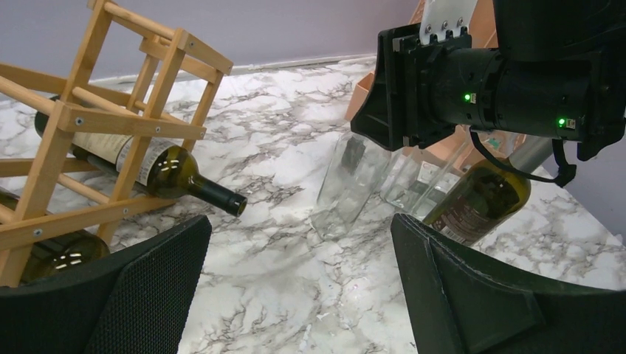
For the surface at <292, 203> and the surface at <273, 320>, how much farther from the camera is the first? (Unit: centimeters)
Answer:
roughly 11 cm
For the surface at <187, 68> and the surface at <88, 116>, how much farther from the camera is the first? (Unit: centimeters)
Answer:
roughly 18 cm
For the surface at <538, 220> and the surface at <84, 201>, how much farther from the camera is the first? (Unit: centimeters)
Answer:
roughly 15 cm
